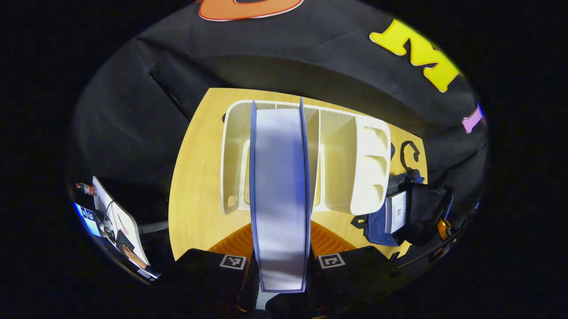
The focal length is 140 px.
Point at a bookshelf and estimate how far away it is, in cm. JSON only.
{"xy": [337, 159], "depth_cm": 29.1}
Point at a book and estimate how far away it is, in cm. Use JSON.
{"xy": [279, 195], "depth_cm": 9.5}
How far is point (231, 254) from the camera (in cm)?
7.0
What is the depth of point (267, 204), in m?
0.093
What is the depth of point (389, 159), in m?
0.221
